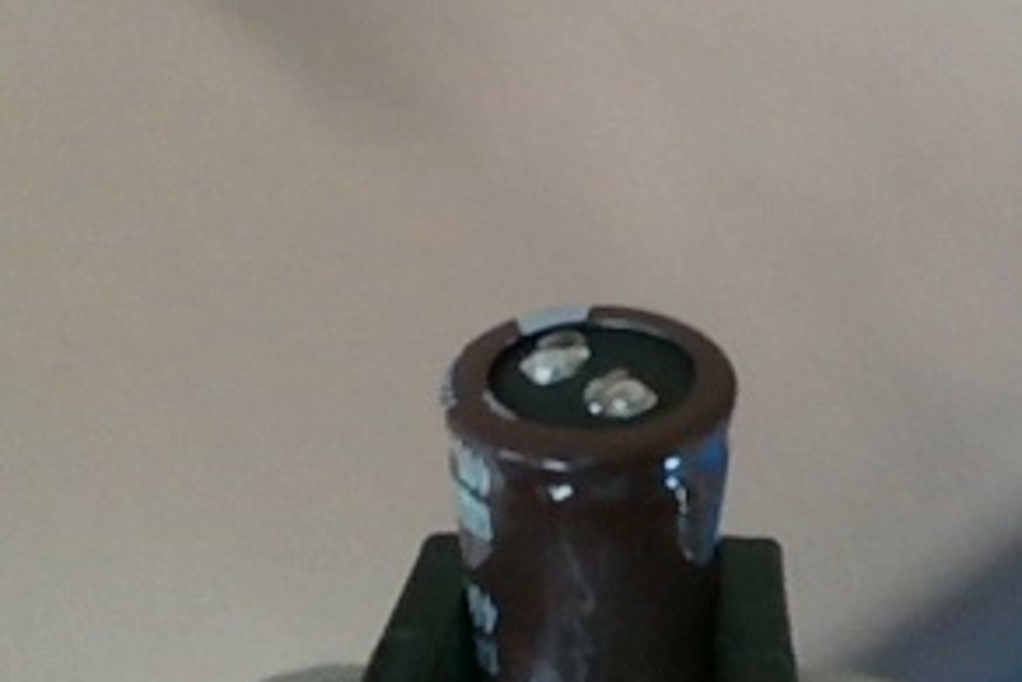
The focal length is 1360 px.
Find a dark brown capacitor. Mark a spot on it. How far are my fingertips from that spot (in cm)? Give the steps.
Where the fingertips would meet: at (598, 664), depth: about 16.4 cm
Dark brown capacitor: at (589, 501), depth: about 12.3 cm
Ahead = object depth - fingertip depth = 12.3 - 16.4 = -4.1 cm
Right of the fingertips: about 0.2 cm
Down from the fingertips: about -3.1 cm
Total distance = sqrt(ahead^2 + right^2 + down^2) = sqrt((-4.1)^2 + 0.2^2 + (-3.1)^2) = 5.1 cm
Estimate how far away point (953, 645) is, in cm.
32.6
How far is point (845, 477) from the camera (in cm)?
31.2
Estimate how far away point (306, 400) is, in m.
0.315
